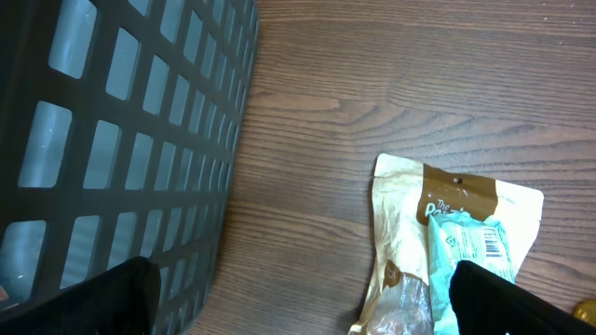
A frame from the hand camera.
- Which way should I jog the tool to line it up with the teal packet, left or right?
- To center on the teal packet, the arm must translate right.
- How far off are the gripper fingertips from the tan snack bag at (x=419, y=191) in mm?
- Straight-line range from the fingertips to the tan snack bag: 209 mm.
- Distance the end effector must still advance to draw level with the teal packet in mm?
- For the fingertips to be even with the teal packet, the arm must advance 125 mm.
